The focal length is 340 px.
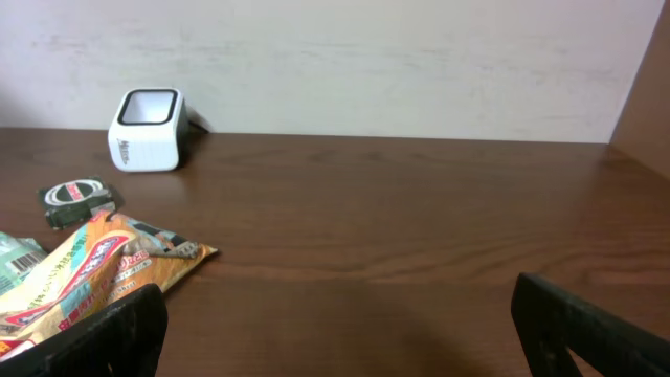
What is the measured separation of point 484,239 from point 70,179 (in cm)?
52.8

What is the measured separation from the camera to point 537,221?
0.402m

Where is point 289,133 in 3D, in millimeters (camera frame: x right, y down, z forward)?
(-74, -94, 596)

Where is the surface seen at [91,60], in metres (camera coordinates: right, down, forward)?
(-0.382, -0.202, 0.534)

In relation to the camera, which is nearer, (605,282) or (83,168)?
(605,282)

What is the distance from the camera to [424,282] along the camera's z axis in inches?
12.43

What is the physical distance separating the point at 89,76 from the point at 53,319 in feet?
1.501

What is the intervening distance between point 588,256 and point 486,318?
16.1cm

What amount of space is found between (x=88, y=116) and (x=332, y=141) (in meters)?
0.424

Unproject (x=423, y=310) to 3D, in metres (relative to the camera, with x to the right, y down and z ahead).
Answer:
(0.078, 0.105, 0.289)

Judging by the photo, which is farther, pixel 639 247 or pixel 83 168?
pixel 83 168

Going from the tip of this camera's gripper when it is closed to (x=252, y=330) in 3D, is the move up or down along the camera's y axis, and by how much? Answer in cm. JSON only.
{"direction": "down", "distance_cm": 7.8}

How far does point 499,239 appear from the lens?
1.218ft

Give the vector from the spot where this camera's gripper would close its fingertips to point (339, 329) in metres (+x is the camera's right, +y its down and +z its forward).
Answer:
(0.006, 0.079, 0.176)

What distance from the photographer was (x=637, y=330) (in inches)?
2.45

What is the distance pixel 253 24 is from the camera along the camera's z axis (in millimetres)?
509

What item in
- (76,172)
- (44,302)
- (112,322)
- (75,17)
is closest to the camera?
(112,322)

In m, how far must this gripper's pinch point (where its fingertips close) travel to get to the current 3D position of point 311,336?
0.189

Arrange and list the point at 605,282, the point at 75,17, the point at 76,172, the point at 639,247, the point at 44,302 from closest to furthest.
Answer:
the point at 44,302
the point at 605,282
the point at 639,247
the point at 76,172
the point at 75,17

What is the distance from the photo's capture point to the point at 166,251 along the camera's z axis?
297 millimetres

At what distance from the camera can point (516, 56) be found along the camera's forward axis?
530 mm

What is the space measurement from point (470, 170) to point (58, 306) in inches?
19.48

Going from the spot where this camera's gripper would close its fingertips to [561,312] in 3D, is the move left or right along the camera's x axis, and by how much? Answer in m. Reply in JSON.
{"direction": "right", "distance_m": 0.051}

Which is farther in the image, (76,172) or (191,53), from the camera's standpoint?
(191,53)

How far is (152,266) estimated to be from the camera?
11.34 inches

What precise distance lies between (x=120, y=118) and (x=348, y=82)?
1.101 ft

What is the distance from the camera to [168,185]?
44.7cm
